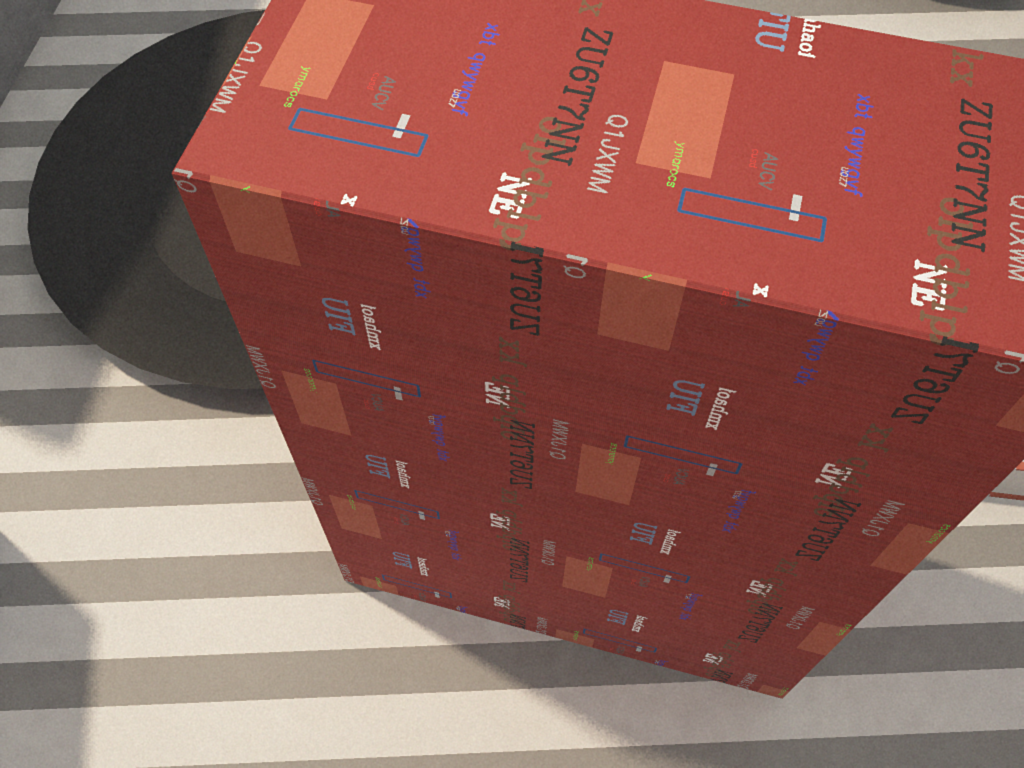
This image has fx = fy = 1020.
Would you say pixel (748, 334) or pixel (259, 3) is farther from the camera?
[1] pixel (748, 334)
[2] pixel (259, 3)

[2] pixel (259, 3)

Of the two, pixel (922, 667) and pixel (829, 163), which one is farther back?
[1] pixel (922, 667)
[2] pixel (829, 163)

[1] pixel (922, 667)

Give me the depth of pixel (959, 571).
[1] 187 mm
[2] 352 mm

[2] 352 mm

Checking: how far is pixel (959, 571) from pixel (532, 663)?
[1] 30 mm
[2] 88 mm
[3] 151 mm
[4] 51 mm

[3] 151 mm

depth of pixel (422, 186)
[1] 365 mm
[2] 77 mm
[3] 168 mm

[3] 168 mm

What's the distance from my viewpoint to pixel (532, 663)?
[1] 193 mm
[2] 336 mm

[2] 336 mm

Estimate the distance that separates pixel (922, 667) and pixel (259, 3).
[1] 409 mm
[2] 1026 mm
[3] 258 mm
[4] 648 mm

[1] 409 mm

